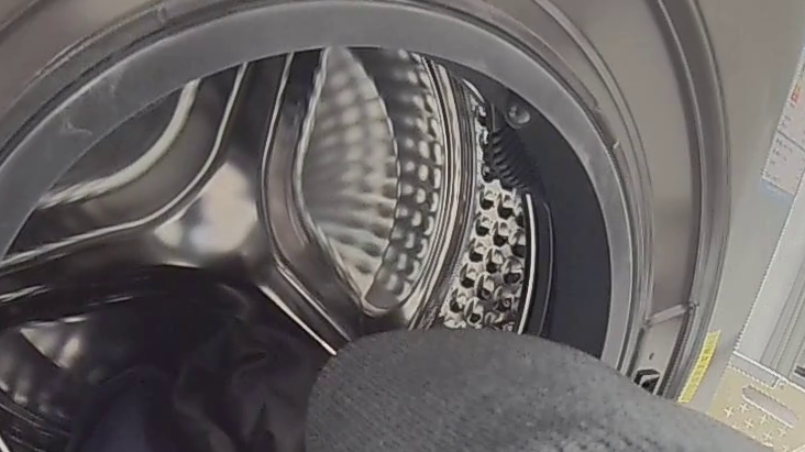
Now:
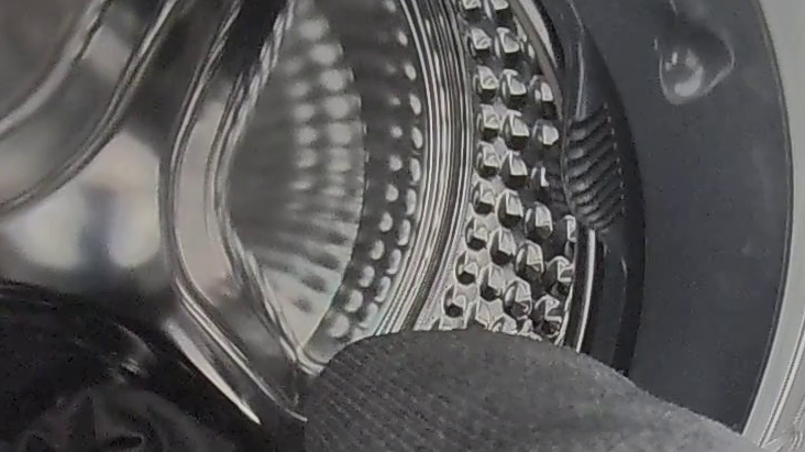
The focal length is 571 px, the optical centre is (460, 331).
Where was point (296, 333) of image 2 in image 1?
[359, 286]
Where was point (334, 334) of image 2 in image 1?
[387, 287]
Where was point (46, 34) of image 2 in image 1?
[164, 98]
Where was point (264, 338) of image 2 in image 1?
[336, 290]
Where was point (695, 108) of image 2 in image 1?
[532, 127]
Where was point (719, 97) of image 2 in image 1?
[537, 122]
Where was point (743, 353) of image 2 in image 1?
[601, 246]
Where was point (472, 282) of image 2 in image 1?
[488, 234]
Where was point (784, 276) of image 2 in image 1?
[601, 201]
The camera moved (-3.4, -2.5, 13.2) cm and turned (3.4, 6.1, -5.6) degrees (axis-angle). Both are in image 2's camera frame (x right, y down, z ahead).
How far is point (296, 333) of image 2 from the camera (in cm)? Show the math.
In image 1: (359, 286)
Lens distortion: small
Without the rotation = (359, 286) rotated by (-3.4, -6.1, 5.6) degrees = (299, 306)
Shift in y = 306 - 333 = -27 px
Pixels from centre = 306 - 331 = -25 px
Depth = (focal length * move down - pixels from centre * move ahead) / shift = (571 * (-2.5) - (-25) * 13.2) / (-27) = (-1427.5 - (-330)) / (-27) = -1097.5 / (-27) = 40.6 cm
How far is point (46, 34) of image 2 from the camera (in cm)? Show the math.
In image 1: (164, 98)
Lens distortion: too large to triangulate
Depth: about 21.8 cm
